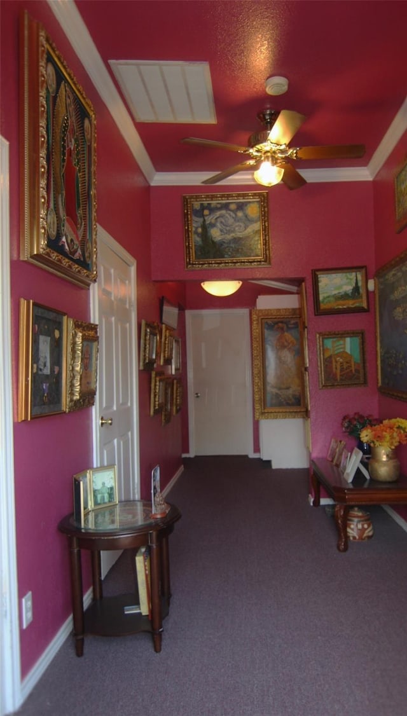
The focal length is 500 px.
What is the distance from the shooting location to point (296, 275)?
4688mm

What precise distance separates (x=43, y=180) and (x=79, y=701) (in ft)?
6.79

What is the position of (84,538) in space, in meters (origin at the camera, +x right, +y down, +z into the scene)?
(-0.52, 0.79, 2.21)

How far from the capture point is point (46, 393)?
2.17 metres

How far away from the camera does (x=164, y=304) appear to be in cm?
528

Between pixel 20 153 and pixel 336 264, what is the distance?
331cm

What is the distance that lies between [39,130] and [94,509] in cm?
174

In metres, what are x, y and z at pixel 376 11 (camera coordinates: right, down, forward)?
(0.88, -1.76, 2.55)

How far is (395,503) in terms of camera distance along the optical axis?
3.55 m

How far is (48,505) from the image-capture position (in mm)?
2268

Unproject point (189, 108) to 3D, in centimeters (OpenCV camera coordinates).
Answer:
(-9, -169, 341)

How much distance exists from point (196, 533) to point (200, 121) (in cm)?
311

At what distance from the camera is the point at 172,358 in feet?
18.5

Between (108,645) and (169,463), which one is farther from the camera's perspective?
(169,463)

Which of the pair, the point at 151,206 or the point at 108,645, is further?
the point at 151,206

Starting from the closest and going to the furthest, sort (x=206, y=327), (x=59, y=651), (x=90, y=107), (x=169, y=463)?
(x=59, y=651)
(x=90, y=107)
(x=169, y=463)
(x=206, y=327)

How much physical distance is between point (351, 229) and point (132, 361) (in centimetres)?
239

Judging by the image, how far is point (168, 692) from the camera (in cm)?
203

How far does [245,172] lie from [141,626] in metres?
3.75

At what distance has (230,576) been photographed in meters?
3.15

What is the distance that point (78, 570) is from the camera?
2.28 metres

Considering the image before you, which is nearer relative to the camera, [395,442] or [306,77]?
[306,77]

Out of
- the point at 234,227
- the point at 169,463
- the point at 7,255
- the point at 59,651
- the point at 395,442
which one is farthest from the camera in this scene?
the point at 169,463
